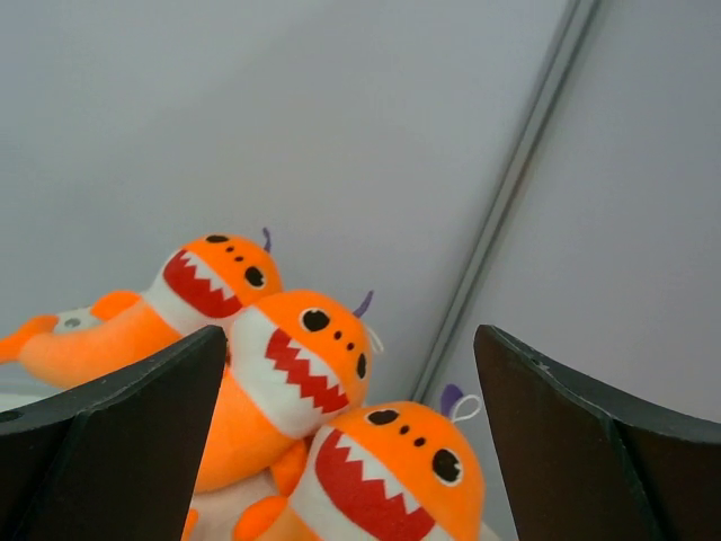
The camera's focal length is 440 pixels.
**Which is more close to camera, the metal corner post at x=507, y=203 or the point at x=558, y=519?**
The point at x=558, y=519.

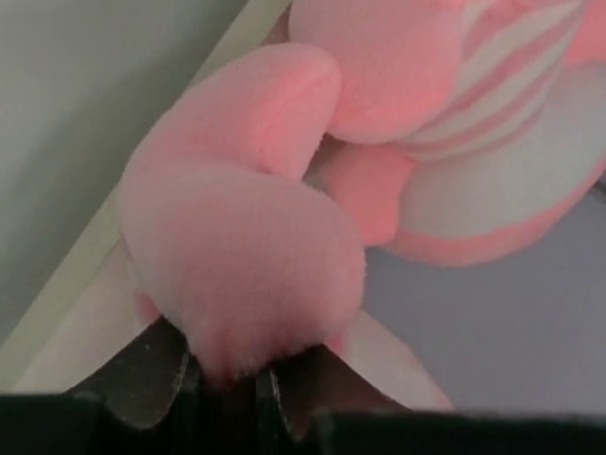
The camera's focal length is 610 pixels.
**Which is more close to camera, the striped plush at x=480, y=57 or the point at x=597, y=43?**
The striped plush at x=480, y=57.

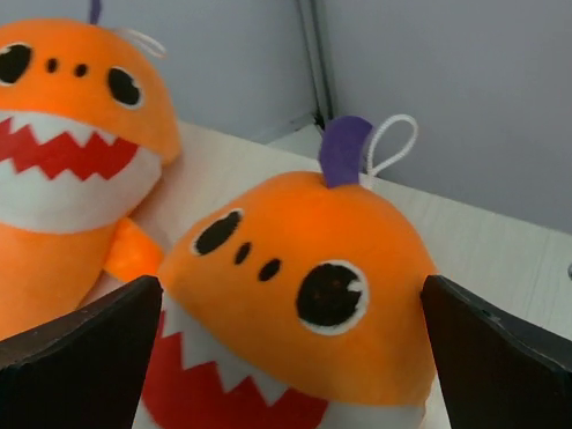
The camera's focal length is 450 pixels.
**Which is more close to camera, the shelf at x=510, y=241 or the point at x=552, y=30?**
The shelf at x=510, y=241.

